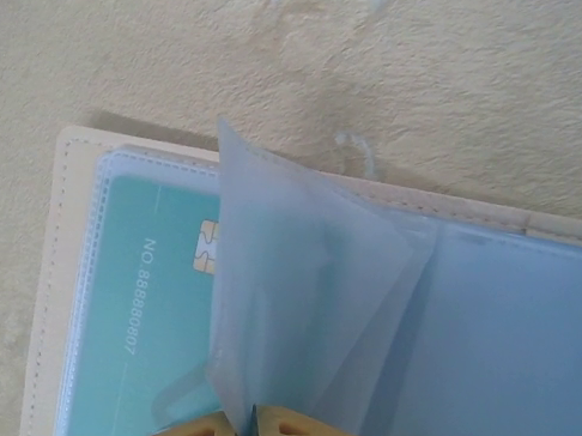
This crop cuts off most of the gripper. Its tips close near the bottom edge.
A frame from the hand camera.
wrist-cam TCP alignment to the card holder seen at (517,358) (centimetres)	right 5, then up 2
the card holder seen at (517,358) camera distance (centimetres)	8
